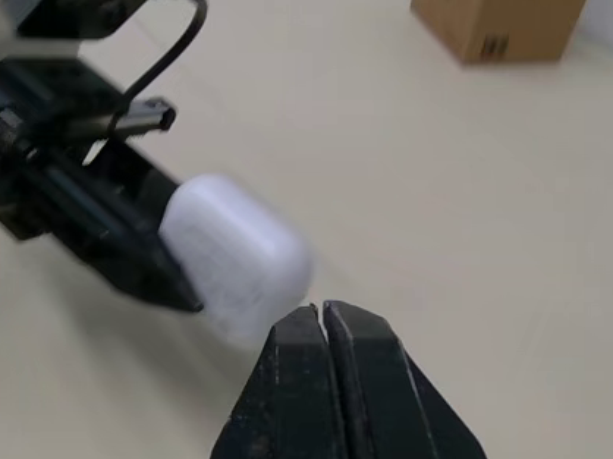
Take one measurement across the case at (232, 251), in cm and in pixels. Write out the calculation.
Actual size ≈ 3.4 cm
Edge pixels: (195, 290), (272, 211)
Size in the image = √((272 - 195)² + (290 - 211)²) = 110 px
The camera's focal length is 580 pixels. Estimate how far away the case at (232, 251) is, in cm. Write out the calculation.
Distance from the camera = focal length × actual size / size in the image = 580 × 3.4 / 110 = 17.9 cm
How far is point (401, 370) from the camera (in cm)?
7.2
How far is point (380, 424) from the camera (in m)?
0.06
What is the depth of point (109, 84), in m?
0.22
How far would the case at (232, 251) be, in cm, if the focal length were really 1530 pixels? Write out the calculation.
Distance from the camera = focal length × actual size / size in the image = 1530 × 3.4 / 110 = 47.3 cm
